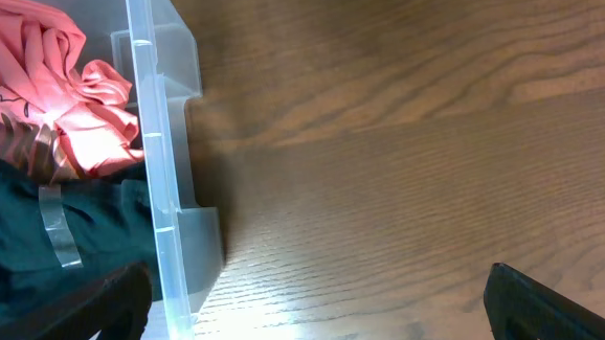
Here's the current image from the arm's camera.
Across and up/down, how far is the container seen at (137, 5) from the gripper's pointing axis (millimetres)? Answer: Left 102 mm, up 74 mm.
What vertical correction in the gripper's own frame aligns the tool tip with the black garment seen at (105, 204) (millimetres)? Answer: Down 51 mm.
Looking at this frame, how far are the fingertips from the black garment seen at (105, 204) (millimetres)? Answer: 202 mm.
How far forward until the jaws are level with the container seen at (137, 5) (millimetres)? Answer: 138 mm.
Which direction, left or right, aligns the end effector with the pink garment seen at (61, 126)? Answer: Left.
